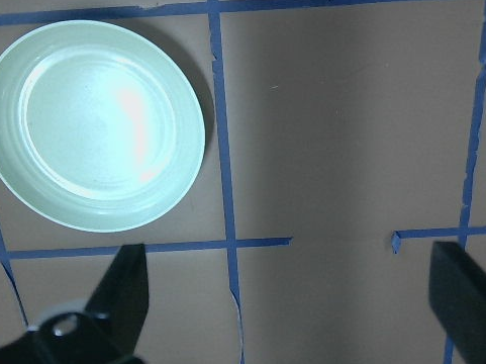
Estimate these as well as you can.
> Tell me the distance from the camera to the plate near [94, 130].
~43.6cm
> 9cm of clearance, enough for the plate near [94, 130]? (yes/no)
no
